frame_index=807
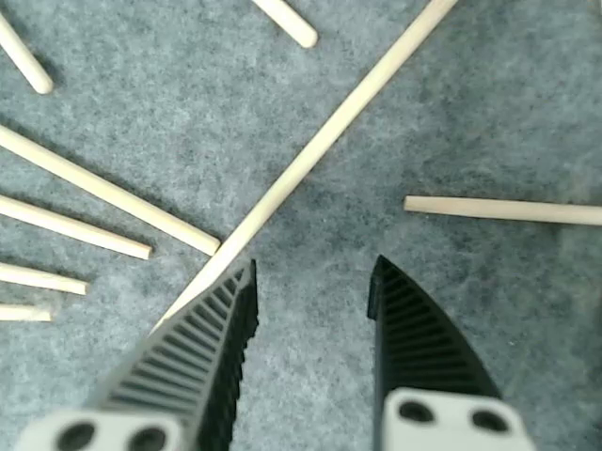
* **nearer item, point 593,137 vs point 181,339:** point 181,339
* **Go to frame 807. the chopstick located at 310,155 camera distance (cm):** 13
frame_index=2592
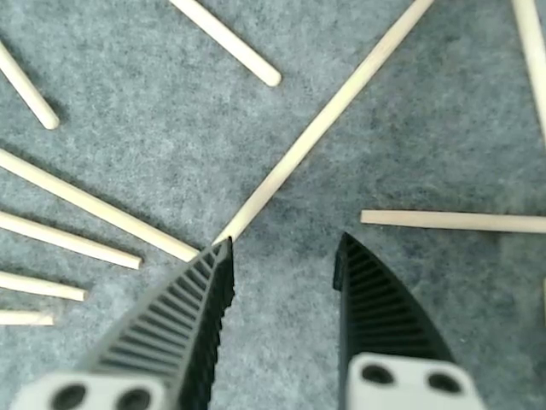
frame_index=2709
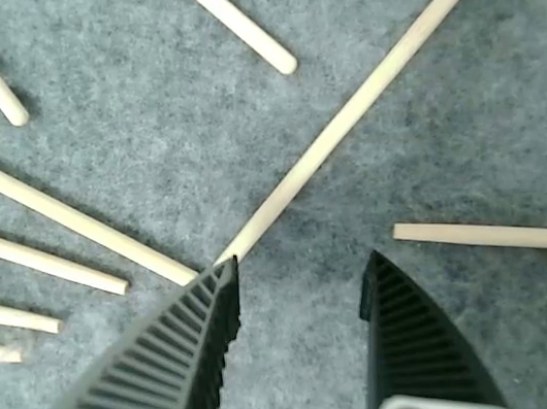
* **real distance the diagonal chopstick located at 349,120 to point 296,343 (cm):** 7
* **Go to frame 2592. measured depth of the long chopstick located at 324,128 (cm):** 13
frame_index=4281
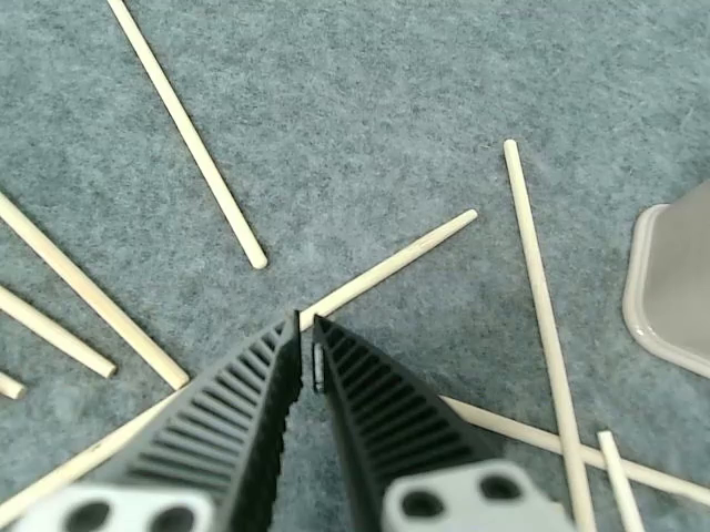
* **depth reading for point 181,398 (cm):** 10
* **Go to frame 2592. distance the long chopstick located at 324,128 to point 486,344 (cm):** 9
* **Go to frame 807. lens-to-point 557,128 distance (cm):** 13
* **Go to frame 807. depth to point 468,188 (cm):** 13
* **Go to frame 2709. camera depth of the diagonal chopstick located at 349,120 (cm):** 13
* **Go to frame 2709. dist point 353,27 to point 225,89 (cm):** 4
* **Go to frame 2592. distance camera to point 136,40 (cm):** 14
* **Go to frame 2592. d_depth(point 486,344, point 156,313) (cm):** 4
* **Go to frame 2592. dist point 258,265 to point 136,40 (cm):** 9
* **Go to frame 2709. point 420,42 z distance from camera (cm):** 13
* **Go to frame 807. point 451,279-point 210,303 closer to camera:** point 210,303
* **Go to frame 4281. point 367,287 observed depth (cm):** 17
